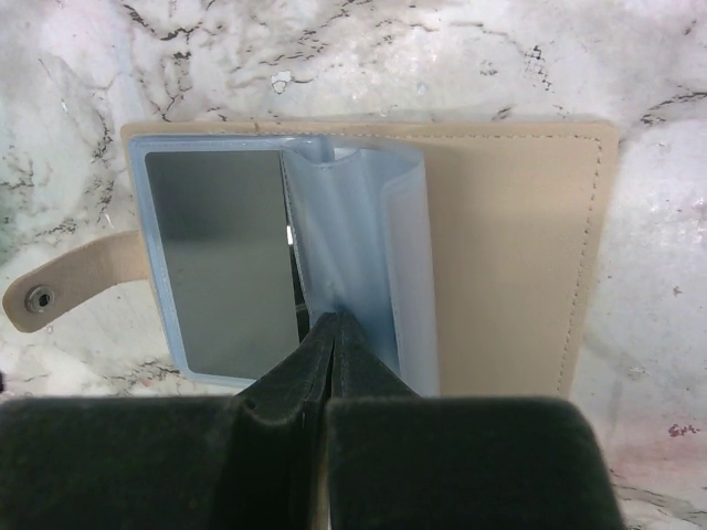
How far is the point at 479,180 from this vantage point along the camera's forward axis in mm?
119

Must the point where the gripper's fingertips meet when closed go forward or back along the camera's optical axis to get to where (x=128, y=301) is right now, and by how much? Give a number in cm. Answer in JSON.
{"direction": "forward", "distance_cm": 4.8}

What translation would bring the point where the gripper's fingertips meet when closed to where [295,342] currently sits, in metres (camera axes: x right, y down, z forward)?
(-0.016, 0.008, 0.010)

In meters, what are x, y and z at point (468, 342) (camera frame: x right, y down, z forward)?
(0.036, 0.024, 0.138)

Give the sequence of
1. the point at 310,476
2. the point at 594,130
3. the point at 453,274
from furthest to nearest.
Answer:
the point at 453,274 → the point at 594,130 → the point at 310,476

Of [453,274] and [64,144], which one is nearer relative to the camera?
[453,274]

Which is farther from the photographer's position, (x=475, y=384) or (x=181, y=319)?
(x=181, y=319)

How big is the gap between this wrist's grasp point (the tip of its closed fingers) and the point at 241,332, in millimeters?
41

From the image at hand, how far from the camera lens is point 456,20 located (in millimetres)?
109

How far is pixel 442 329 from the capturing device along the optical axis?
140mm

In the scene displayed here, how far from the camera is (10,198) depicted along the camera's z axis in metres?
0.20

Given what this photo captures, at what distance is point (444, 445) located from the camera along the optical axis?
0.03 m

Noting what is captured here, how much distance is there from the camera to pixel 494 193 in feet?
0.39

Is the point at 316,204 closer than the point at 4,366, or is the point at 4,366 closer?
the point at 316,204

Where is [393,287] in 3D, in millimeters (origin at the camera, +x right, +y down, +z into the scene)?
(11, 6, 133)

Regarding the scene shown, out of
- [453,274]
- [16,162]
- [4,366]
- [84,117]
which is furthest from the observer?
[4,366]

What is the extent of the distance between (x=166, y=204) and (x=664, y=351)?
161mm

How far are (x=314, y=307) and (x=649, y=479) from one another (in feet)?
0.39

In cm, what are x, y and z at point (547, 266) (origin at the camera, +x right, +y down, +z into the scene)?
(5.3, 0.0, 12.0)

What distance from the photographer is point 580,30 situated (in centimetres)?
10.0

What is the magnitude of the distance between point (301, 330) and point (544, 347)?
8.1cm

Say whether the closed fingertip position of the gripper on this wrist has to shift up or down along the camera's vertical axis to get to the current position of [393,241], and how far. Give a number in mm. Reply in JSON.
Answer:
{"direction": "up", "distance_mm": 27}

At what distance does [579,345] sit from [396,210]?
6.6cm

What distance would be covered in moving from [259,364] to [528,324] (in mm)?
99

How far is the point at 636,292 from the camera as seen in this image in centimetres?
11.6

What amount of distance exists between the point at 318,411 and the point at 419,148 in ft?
0.26

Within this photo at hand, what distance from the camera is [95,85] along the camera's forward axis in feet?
0.52
